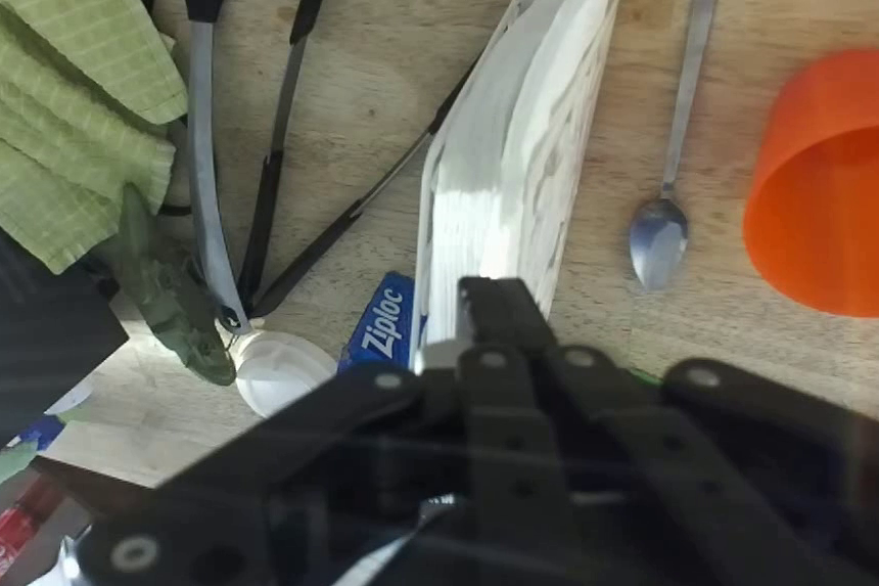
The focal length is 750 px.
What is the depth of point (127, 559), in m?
0.084
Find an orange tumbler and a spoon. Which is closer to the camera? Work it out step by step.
Orange tumbler: pixel (865, 98), depth ≈ 24.5 cm
Spoon: pixel (658, 241), depth ≈ 36.1 cm
Compare the depths: 24.5 < 36.1
Closer: orange tumbler
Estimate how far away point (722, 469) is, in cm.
9.2
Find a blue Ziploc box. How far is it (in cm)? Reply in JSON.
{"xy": [382, 320], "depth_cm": 42.6}
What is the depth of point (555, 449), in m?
0.096
